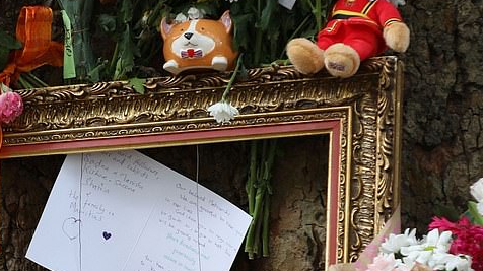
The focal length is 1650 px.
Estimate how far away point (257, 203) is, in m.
2.124
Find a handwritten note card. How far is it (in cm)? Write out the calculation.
Pixel: (136, 227)
Endpoints: (43, 213), (240, 241)
Span in the image = sqrt((240 - 43)**2 + (241 - 213)**2) = 199 px
Actual span ~ 26.3 cm
Distance from the camera = focal length * actual span / span in the image = 1650 * 26.3 / 199 = 218.1 cm
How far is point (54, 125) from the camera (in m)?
2.149
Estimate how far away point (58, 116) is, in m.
2.145
